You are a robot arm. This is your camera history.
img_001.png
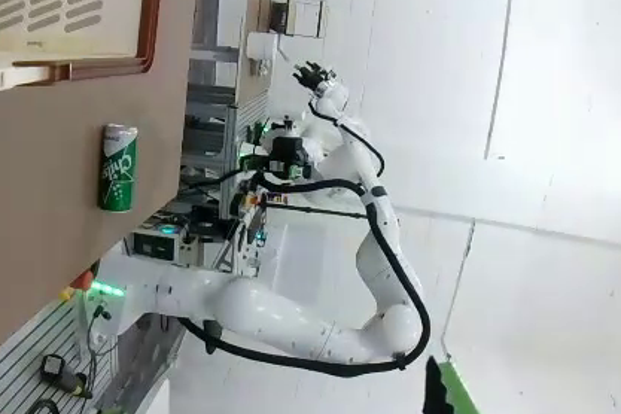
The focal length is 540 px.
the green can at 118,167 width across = 56 millimetres
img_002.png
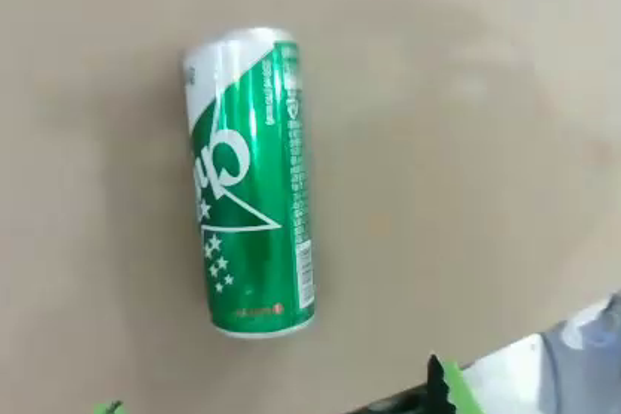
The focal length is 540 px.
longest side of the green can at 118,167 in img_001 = 132 millimetres
